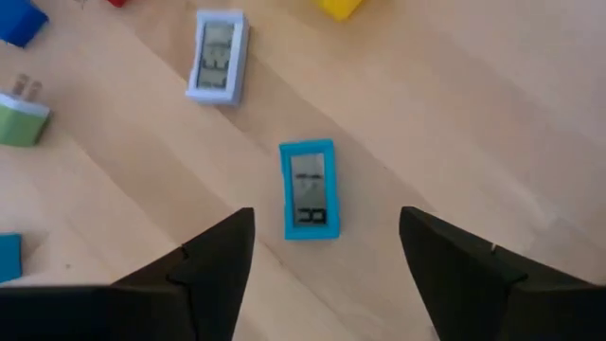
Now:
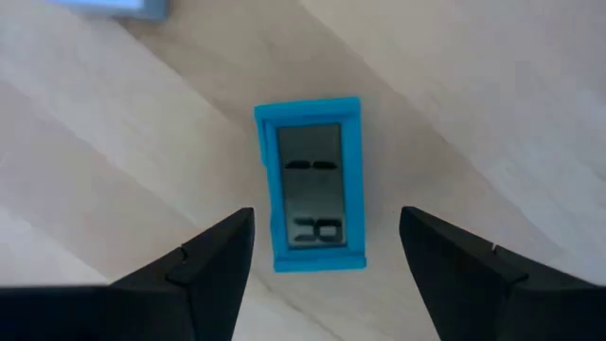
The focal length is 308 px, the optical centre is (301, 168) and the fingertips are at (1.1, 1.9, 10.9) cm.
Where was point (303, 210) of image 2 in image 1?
[303, 203]
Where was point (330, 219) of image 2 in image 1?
[319, 208]
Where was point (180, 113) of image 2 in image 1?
[241, 152]
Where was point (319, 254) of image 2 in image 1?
[311, 229]
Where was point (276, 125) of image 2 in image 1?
[290, 154]
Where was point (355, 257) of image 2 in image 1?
[332, 231]
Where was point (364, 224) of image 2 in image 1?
[337, 212]
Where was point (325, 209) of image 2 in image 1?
[315, 203]
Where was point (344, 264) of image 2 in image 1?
[325, 235]
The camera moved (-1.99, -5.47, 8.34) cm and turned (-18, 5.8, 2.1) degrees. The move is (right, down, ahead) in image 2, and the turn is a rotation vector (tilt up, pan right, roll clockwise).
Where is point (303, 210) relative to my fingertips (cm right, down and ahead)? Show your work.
Match in image 1: (303, 203)
Lens distortion: small
Corrected for the turn = (303, 203) rotated by (18, -5.8, -2.1) degrees = (271, 106)
Shift in y = 106 − 210 = -104 px
Pixels from centre = 106 − 168 = -62 px
Depth = (focal length × move down − pixels from centre × move ahead) ÷ shift = (308 × (-5.47) − (-62) × 8.34) ÷ (-104) = (-1684.76 − (-517.08)) ÷ (-104) = -1167.68 ÷ (-104) = 11.2 cm
Right of the camera = (x − centre x) × depth ÷ focal length = (303 − 301) × 11.2 ÷ 308 = 0.1 cm
Down from the camera = (y − centre y) × depth ÷ focal length = (210 − 168) × 11.2 ÷ 308 = 1.5 cm
Offset = (right, down, depth) − fingertips = (0.1, 1.5, 11.2) − (1.1, 1.9, 10.9) = (-1.0, -0.4, 0.3) cm
If I closed now, would that point be between the fingertips? yes
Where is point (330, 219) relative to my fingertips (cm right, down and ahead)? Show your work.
Match in image 1: (319, 208)
Lens distortion: small
Corrected for the turn = (319, 208) rotated by (18, -5.8, -2.1) degrees = (287, 110)
Shift in y = 110 − 219 = -109 px
Pixels from centre = 110 − 168 = -58 px
Depth = (focal length × move down − pixels from centre × move ahead) ÷ shift = (308 × (-5.47) − (-58) × 8.34) ÷ (-109) = (-1684.76 − (-483.72)) ÷ (-109) = -1201.04 ÷ (-109) = 11.0 cm
Right of the camera = (x − centre x) × depth ÷ focal length = (330 − 301) × 11.0 ÷ 308 = 1.0 cm
Down from the camera = (y − centre y) × depth ÷ focal length = (219 − 168) × 11.0 ÷ 308 = 1.8 cm
Offset = (right, down, depth) − fingertips = (1.0, 1.8, 11.0) − (1.1, 1.9, 10.9) = (-0.1, -0.1, 0.1) cm
If I closed now, would that point be between the fingertips? yes
